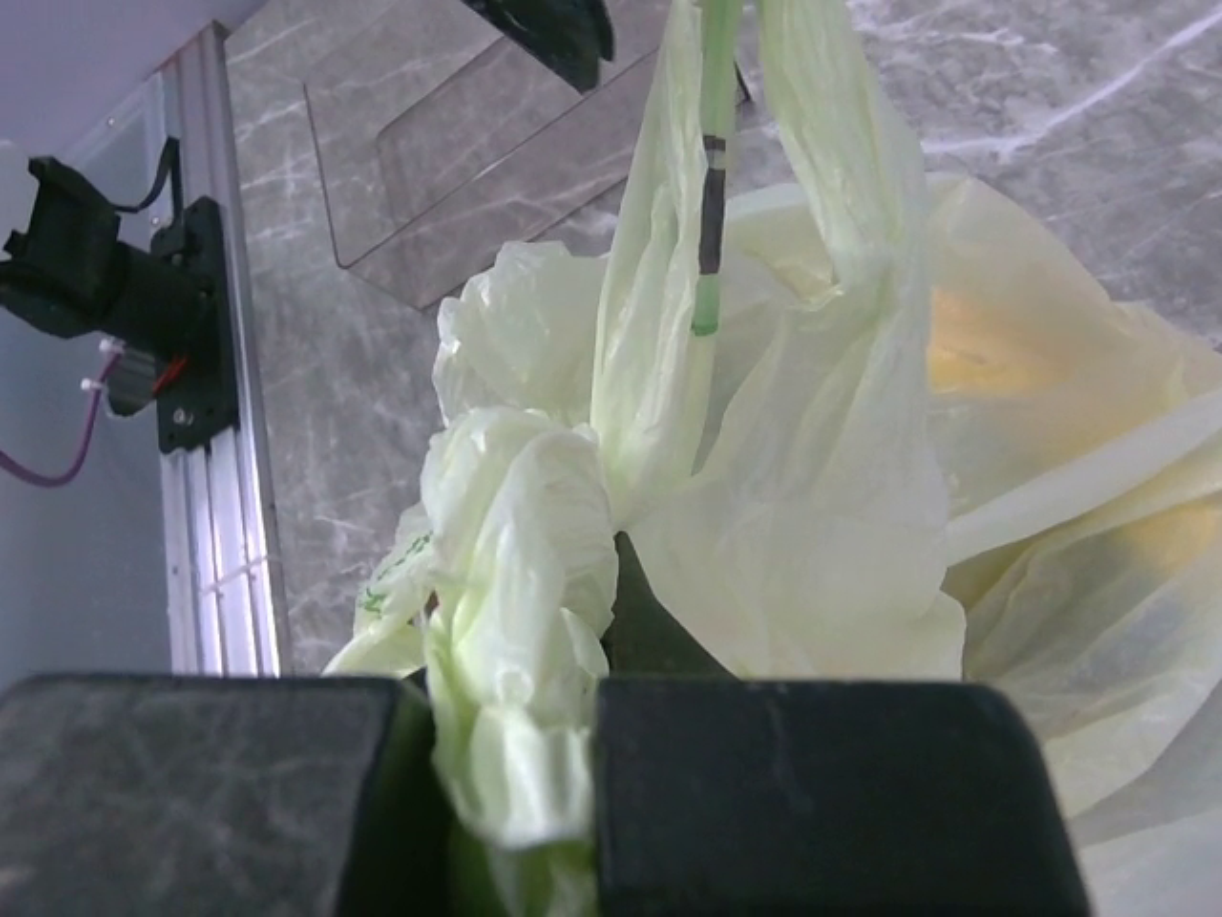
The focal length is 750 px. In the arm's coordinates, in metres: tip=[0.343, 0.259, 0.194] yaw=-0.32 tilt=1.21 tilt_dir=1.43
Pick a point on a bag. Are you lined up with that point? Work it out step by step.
Bag: pixel (833, 476)
Where the gripper would land, going straight down: (808, 617)
Offset right in the image ~ 0.044 m
Offset up in the image ~ 0.014 m
Image right, in the arm's axes = (cos(yaw), sin(yaw)) = (cos(-0.32), sin(-0.32)) = (0.949, -0.315)
Image up, in the arm's axes = (-sin(yaw), cos(yaw)) = (0.315, 0.949)
Move = offset right * image right + offset up * image up = 0.044 * (0.949, -0.315) + 0.014 * (0.315, 0.949) = (0.046, -0.001) m
Target = tip + move = (0.343, 0.259) + (0.046, -0.001) = (0.389, 0.258) m
Length of the move = sqrt(0.046**2 + (-0.001)**2) = 0.046 m
Lined up (within 0.02 m)? 0.046 >= 0.02, so no
